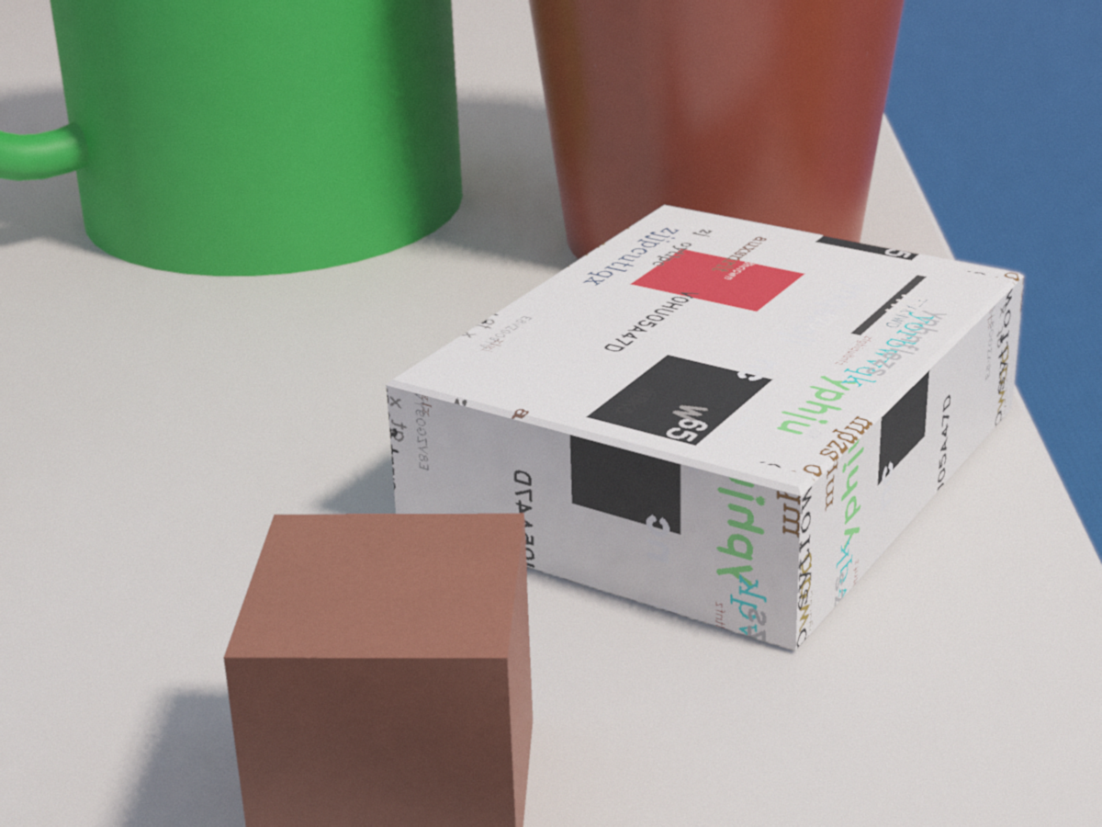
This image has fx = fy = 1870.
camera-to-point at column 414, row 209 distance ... 41 cm.
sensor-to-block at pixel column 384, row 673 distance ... 21 cm.
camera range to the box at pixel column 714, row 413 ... 28 cm.
